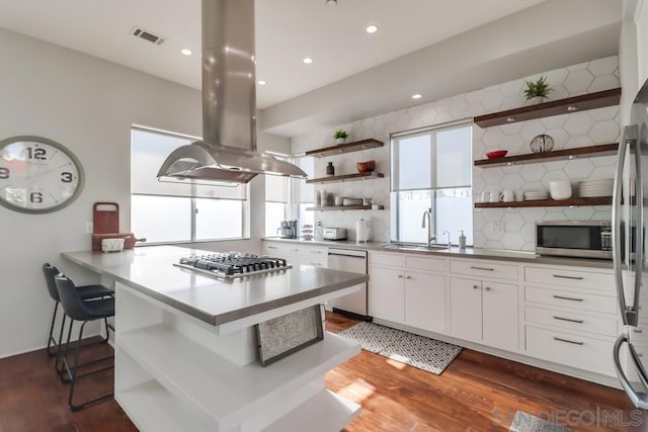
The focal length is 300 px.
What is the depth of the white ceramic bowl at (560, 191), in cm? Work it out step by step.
Edges: (549, 190), (572, 190)
Actual size ≈ 20.0 cm
Size in the image = 572 − 549 = 23 px
Distance from the camera = focal length × actual size ÷ size in the image = 300 × 20.0 ÷ 23 = 260.9 cm
